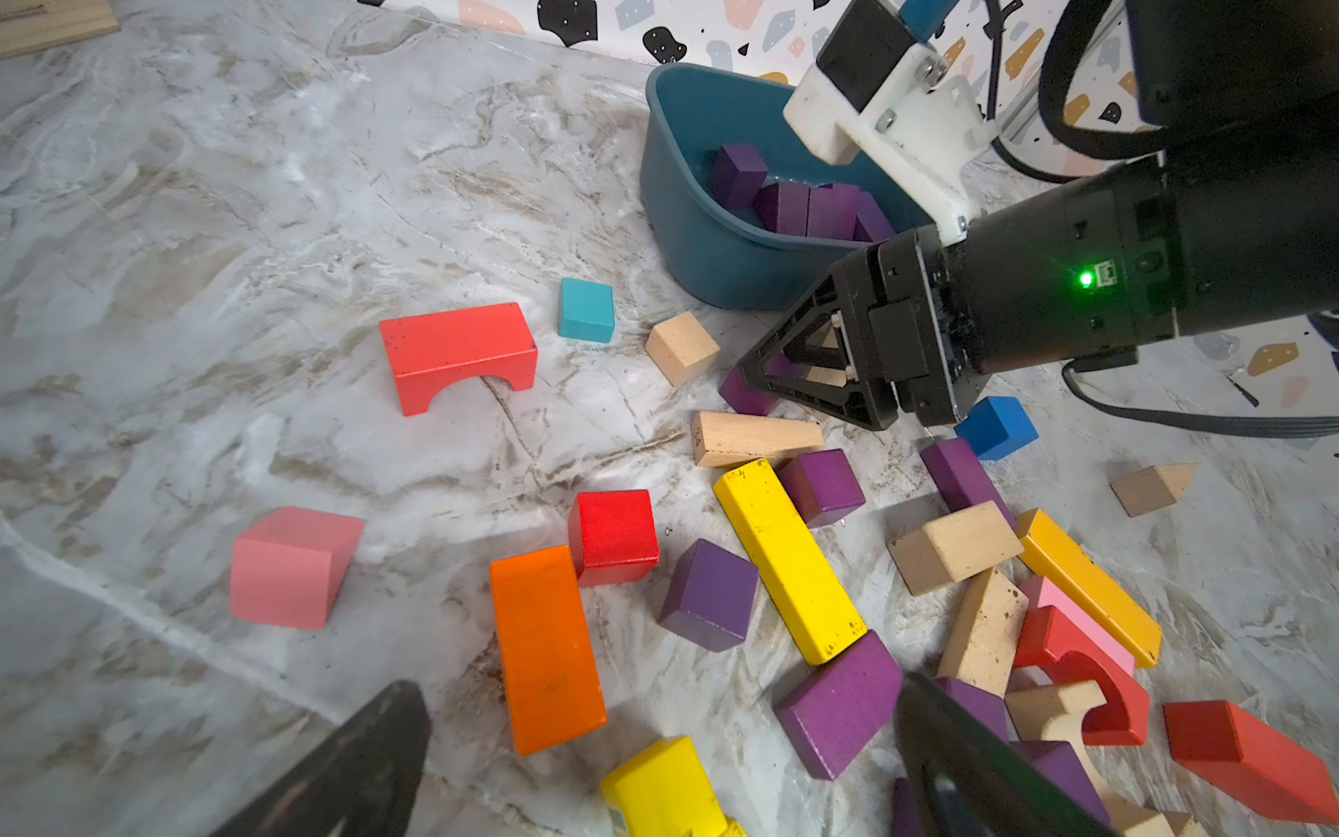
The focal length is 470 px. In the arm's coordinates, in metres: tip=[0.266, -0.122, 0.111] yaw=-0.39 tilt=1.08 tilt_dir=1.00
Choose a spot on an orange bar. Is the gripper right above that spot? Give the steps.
Orange bar: pixel (555, 699)
Spot straight below the gripper: (597, 719)
Gap right in the image ≈ -0.013 m
Gap up in the image ≈ 0.005 m
Image right, in the arm's axes = (cos(yaw), sin(yaw)) = (cos(-0.39), sin(-0.39)) = (0.925, -0.380)
Image up, in the arm's axes = (-sin(yaw), cos(yaw)) = (0.380, 0.925)
Move = gap right × image right + gap up × image up = -0.013 × (0.925, -0.380) + 0.005 × (0.380, 0.925) = (-0.010, 0.010) m
Goal = tip + move = (0.266, -0.122) + (-0.010, 0.010) = (0.256, -0.112) m
Distance to move = √((-0.010)² + 0.010²) = 0.014 m
Lined up (within 0.02 m)? 0.014 < 0.02, so yes
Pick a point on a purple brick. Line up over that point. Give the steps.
Purple brick: pixel (820, 483)
Spot straight below the gripper: (597, 719)
Gap right in the image ≈ 0.101 m
Gap up in the image ≈ 0.092 m
Image right, in the arm's axes = (cos(yaw), sin(yaw)) = (cos(-0.39), sin(-0.39)) = (0.925, -0.380)
Image up, in the arm's axes = (-sin(yaw), cos(yaw)) = (0.380, 0.925)
Move = gap right × image right + gap up × image up = 0.101 × (0.925, -0.380) + 0.092 × (0.380, 0.925) = (0.128, 0.047) m
Goal = tip + move = (0.266, -0.122) + (0.128, 0.047) = (0.394, -0.075) m
Distance to move = √(0.128² + 0.047²) = 0.136 m
Lined up already (within 0.02 m)? 0.136 ≥ 0.02, so no
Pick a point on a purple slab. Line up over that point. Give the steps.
Purple slab: pixel (834, 713)
Spot straight below the gripper: (597, 719)
Gap right in the image ≈ 0.101 m
Gap up in the image ≈ 0.004 m
Image right, in the arm's axes = (cos(yaw), sin(yaw)) = (cos(-0.39), sin(-0.39)) = (0.925, -0.380)
Image up, in the arm's axes = (-sin(yaw), cos(yaw)) = (0.380, 0.925)
Move = gap right × image right + gap up × image up = 0.101 × (0.925, -0.380) + 0.004 × (0.380, 0.925) = (0.095, -0.035) m
Goal = tip + move = (0.266, -0.122) + (0.095, -0.035) = (0.361, -0.157) m
Distance to move = √(0.095² + (-0.035)²) = 0.101 m
Lined up already (within 0.02 m)? 0.101 ≥ 0.02, so no
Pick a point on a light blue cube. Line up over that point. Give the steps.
Light blue cube: pixel (588, 300)
Spot straight below the gripper: (597, 719)
Gap right in the image ≈ -0.017 m
Gap up in the image ≈ 0.181 m
Image right, in the arm's axes = (cos(yaw), sin(yaw)) = (cos(-0.39), sin(-0.39)) = (0.925, -0.380)
Image up, in the arm's axes = (-sin(yaw), cos(yaw)) = (0.380, 0.925)
Move = gap right × image right + gap up × image up = -0.017 × (0.925, -0.380) + 0.181 × (0.380, 0.925) = (0.053, 0.174) m
Goal = tip + move = (0.266, -0.122) + (0.053, 0.174) = (0.319, 0.052) m
Distance to move = √(0.053² + 0.174²) = 0.182 m
Lined up already (within 0.02 m)? 0.182 ≥ 0.02, so no
